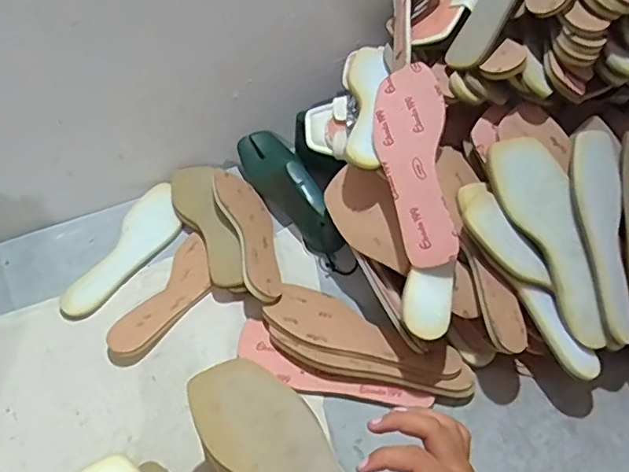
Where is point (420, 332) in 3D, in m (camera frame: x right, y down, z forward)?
(0.110, 0.100, 0.575)

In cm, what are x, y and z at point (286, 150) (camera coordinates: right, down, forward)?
(-4.3, -13.3, 87.4)

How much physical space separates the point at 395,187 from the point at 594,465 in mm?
358

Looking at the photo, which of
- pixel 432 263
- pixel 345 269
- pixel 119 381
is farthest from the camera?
pixel 345 269

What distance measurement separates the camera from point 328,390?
2.079ft

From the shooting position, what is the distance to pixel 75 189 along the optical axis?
803 mm

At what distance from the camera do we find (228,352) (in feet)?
2.205

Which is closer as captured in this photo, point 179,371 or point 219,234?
point 179,371

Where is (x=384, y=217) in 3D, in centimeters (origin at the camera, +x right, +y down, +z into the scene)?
(8.4, -2.2, 66.1)

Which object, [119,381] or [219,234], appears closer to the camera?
[119,381]

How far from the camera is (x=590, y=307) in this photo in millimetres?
591

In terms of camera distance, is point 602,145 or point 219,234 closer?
point 602,145

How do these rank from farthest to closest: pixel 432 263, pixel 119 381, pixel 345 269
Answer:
pixel 345 269
pixel 119 381
pixel 432 263

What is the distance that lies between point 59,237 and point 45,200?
0.055 m

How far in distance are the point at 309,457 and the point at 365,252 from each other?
0.876 ft

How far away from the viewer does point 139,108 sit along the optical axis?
2.447 ft

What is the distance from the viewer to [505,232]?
0.608m

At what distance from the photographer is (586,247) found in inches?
23.56

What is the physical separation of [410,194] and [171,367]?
1.132 feet

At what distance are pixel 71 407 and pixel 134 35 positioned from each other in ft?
1.444

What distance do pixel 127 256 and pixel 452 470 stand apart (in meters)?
0.555

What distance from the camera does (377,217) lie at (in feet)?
2.178

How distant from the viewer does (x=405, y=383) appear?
24.48 inches
